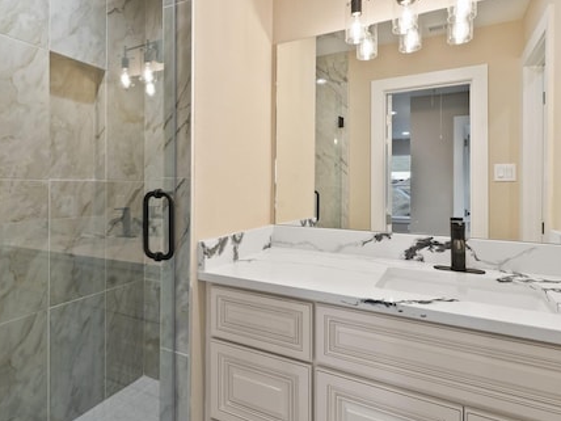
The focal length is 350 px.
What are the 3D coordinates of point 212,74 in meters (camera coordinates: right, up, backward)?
(-0.26, 0.53, -1.30)

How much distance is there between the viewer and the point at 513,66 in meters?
1.34

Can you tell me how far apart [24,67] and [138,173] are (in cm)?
65

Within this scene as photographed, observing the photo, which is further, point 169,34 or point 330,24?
point 330,24

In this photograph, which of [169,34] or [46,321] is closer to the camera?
[169,34]

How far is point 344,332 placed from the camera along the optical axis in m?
1.02

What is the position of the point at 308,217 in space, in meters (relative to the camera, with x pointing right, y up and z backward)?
(0.13, -0.03, -1.71)

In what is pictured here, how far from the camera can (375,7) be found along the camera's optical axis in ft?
5.02

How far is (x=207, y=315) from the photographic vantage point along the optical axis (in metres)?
1.25

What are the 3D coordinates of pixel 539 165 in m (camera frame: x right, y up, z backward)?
(0.95, 0.17, -1.33)

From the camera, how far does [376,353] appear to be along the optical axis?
97cm

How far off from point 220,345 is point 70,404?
0.78 meters

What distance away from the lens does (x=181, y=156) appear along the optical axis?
1.22 m

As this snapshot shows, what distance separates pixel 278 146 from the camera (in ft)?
5.73

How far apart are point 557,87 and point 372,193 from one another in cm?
75

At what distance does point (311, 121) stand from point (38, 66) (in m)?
1.22

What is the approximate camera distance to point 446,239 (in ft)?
4.68

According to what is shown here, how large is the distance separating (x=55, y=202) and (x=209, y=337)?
0.84 m

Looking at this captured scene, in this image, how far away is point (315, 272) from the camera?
1.26m

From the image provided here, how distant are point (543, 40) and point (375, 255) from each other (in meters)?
1.01
